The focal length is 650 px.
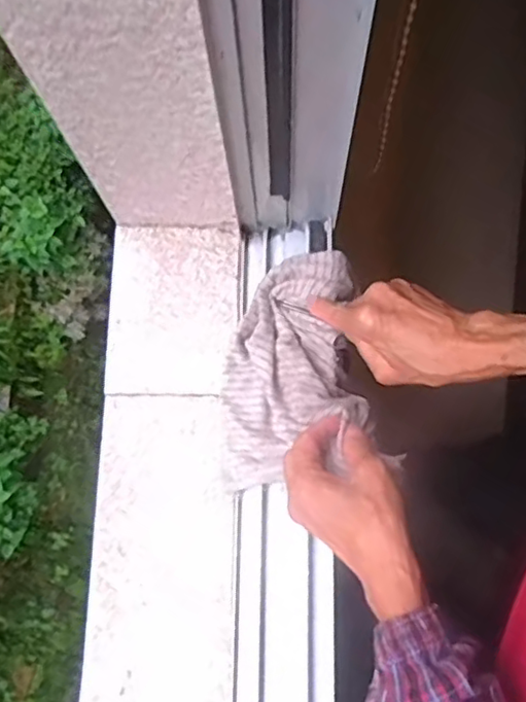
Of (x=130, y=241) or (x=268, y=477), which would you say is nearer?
(x=268, y=477)

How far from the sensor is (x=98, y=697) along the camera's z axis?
527 millimetres

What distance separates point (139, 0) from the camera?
331 mm

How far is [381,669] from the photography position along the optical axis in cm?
36.9

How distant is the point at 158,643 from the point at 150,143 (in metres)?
0.39

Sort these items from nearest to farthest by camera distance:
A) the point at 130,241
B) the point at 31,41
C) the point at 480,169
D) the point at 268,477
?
the point at 31,41 < the point at 268,477 < the point at 130,241 < the point at 480,169

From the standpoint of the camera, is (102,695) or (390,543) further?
(102,695)

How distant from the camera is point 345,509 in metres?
0.41

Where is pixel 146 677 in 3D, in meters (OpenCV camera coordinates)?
(-0.092, 0.259, 0.522)

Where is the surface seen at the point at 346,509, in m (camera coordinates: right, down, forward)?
(0.053, 0.100, 0.411)

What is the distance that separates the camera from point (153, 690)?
0.52 metres

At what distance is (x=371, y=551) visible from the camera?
15.61 inches

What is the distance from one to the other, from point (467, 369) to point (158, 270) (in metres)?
0.30

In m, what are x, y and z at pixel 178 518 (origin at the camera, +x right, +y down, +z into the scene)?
(-0.070, 0.140, 0.550)

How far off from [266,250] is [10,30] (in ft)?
0.89

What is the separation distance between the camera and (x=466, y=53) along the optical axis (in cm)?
118.3

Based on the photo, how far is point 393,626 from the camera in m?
0.37

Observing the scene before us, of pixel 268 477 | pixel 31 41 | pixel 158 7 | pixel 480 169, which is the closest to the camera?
pixel 158 7

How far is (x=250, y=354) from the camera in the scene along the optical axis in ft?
1.75

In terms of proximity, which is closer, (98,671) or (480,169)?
(98,671)

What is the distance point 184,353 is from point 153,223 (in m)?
0.12

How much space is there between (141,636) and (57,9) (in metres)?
0.45

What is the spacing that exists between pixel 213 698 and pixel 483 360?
1.107 ft
